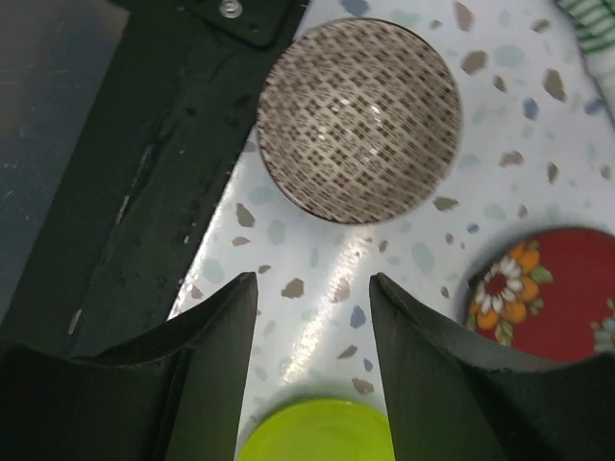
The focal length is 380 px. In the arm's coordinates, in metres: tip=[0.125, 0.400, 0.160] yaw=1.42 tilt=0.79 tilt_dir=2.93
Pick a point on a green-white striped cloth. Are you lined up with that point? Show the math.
Green-white striped cloth: pixel (592, 16)
Spot straight below the gripper: (301, 241)
Offset right in the picture ≈ 0.209 m
Offset up in the picture ≈ 0.164 m
Picture right, in the arm's axes = (cos(yaw), sin(yaw)) = (cos(1.42), sin(1.42)) = (0.150, 0.989)
Picture up, in the arm's axes = (-sin(yaw), cos(yaw)) = (-0.989, 0.150)
Move = offset right · picture right + offset up · picture up = 0.209 · (0.150, 0.989) + 0.164 · (-0.989, 0.150) = (-0.131, 0.231) m
New position = tip + move = (0.125, 0.400) + (-0.131, 0.231) = (-0.006, 0.631) m
Distance to move = √((-0.131)² + 0.231²) = 0.266 m
Lined up (within 0.02 m)? 0.266 ≥ 0.02, so no
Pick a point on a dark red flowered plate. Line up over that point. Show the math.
Dark red flowered plate: pixel (543, 303)
Spot straight below the gripper: (301, 241)
Offset right in the picture ≈ 0.197 m
Offset up in the picture ≈ -0.050 m
Picture right, in the arm's axes = (cos(yaw), sin(yaw)) = (cos(1.42), sin(1.42)) = (0.150, 0.989)
Picture up, in the arm's axes = (-sin(yaw), cos(yaw)) = (-0.989, 0.150)
Move = offset right · picture right + offset up · picture up = 0.197 · (0.150, 0.989) + (-0.050) · (-0.989, 0.150) = (0.079, 0.187) m
New position = tip + move = (0.125, 0.400) + (0.079, 0.187) = (0.204, 0.587) m
Distance to move = √(0.079² + 0.187²) = 0.203 m
Lined up before moving (within 0.02 m)? 0.203 ≥ 0.02, so no
